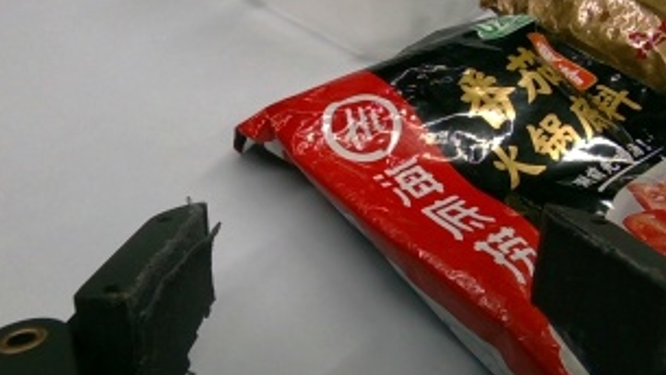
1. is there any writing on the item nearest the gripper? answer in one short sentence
yes, it has chinese characters printed on it.
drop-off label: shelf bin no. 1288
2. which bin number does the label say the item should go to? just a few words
bin no. 1288
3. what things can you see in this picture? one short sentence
there's a red and black food packet, part of a shiny gold packet, and two dark gripper fingers over a pale surface.
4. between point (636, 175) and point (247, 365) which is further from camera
point (636, 175)
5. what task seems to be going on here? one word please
grasping
